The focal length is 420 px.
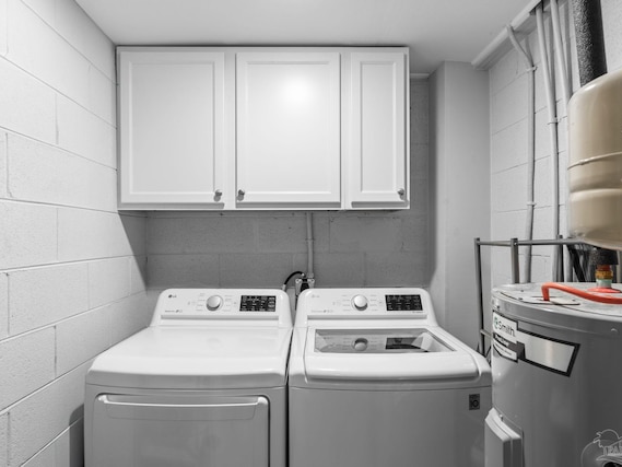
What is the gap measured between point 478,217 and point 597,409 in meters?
1.71

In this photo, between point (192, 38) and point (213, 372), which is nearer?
point (213, 372)

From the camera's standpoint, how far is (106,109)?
1937 mm

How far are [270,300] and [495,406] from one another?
4.50ft

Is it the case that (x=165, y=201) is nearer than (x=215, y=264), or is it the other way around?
(x=165, y=201)

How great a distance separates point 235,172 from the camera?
2.04m

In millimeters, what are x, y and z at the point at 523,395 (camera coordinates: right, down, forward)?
(394, 301, 783)

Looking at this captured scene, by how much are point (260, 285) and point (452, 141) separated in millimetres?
1324

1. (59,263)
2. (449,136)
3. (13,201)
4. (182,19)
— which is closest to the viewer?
(13,201)

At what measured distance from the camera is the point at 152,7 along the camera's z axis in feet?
5.54

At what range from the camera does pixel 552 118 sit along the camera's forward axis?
1650mm

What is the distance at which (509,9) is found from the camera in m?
1.73

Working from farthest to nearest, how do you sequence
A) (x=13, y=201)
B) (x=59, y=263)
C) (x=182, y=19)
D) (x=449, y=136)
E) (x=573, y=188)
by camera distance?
(x=449, y=136) > (x=182, y=19) > (x=59, y=263) > (x=13, y=201) > (x=573, y=188)

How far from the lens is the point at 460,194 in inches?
88.5

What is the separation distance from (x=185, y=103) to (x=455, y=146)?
4.62 feet

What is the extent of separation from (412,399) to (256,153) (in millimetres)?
1283

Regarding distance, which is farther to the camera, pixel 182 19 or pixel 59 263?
pixel 182 19

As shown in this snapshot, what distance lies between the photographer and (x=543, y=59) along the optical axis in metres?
1.68

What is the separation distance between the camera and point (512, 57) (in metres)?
2.02

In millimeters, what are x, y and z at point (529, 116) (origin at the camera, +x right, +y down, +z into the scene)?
(960, -514, 1850)

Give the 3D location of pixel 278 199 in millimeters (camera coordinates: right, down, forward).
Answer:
(-161, -165, 2035)

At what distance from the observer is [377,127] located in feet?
6.69

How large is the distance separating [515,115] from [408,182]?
1.93 ft
